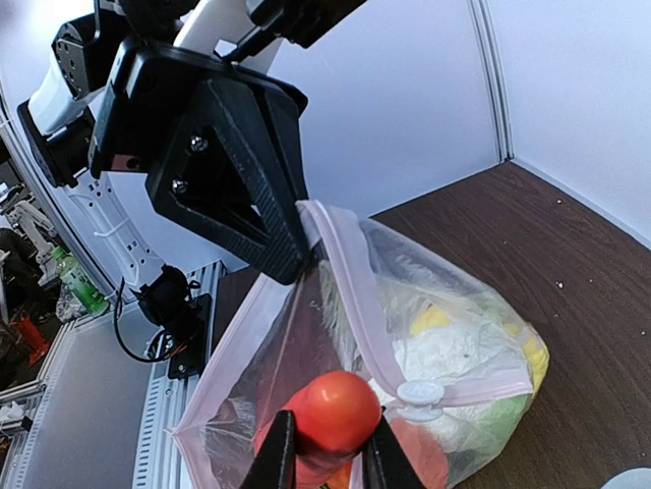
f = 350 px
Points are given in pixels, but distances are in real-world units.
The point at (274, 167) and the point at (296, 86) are 21.8 inches apart.
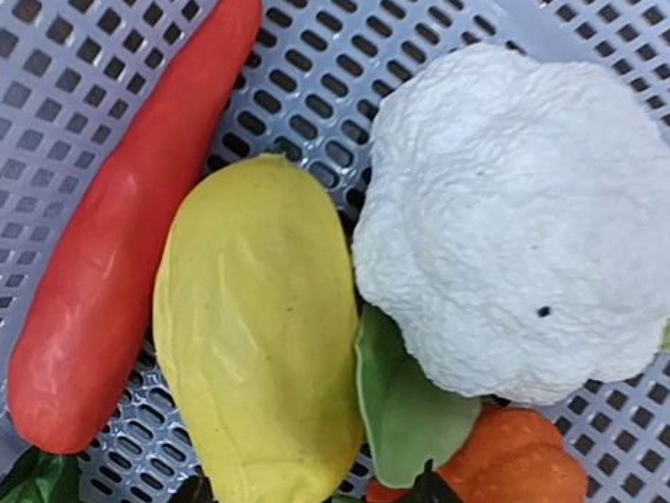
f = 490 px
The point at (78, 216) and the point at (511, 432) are 5.8 inches apart.
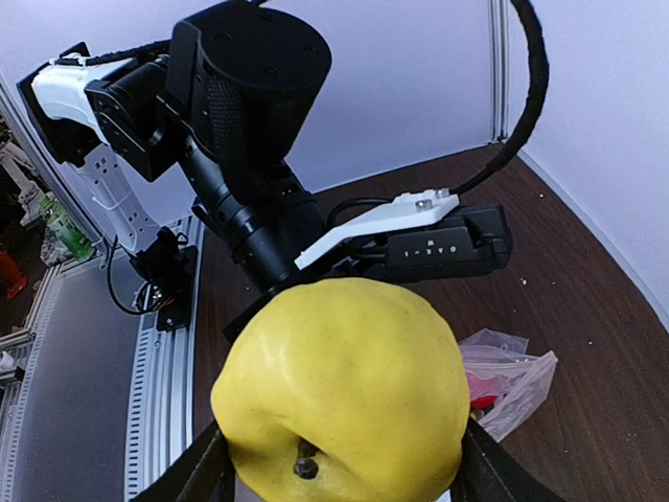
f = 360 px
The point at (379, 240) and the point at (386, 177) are 22.7 inches apart.
